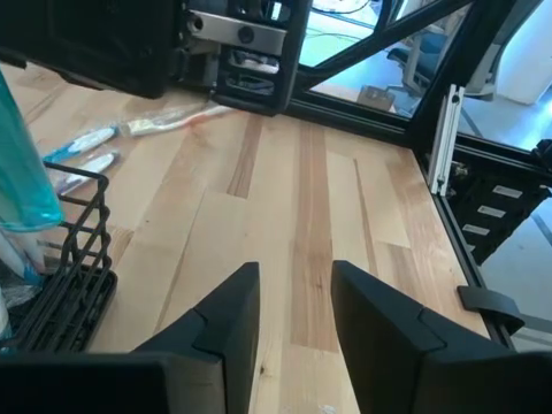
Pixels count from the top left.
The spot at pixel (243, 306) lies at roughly 7 cm from the camera.
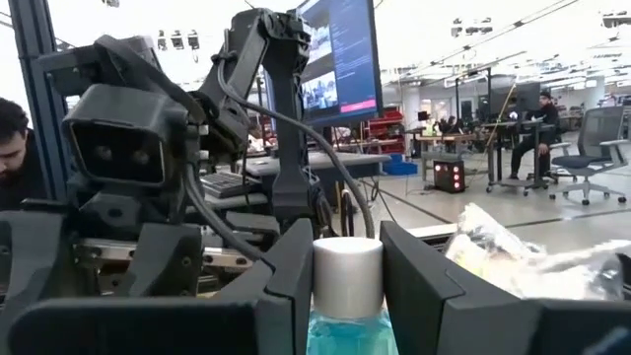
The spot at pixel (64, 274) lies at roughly 16 cm from the camera.
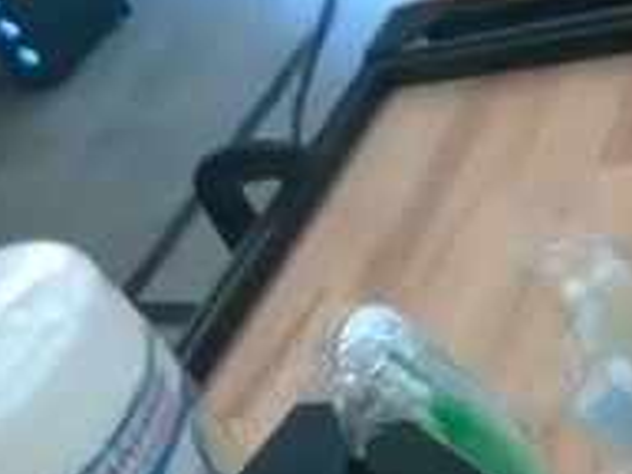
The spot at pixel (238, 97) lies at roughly 289 cm from the camera.
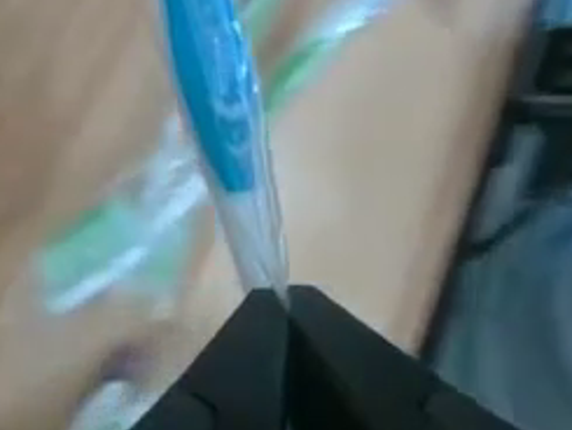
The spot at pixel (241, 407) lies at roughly 7 cm from the camera.
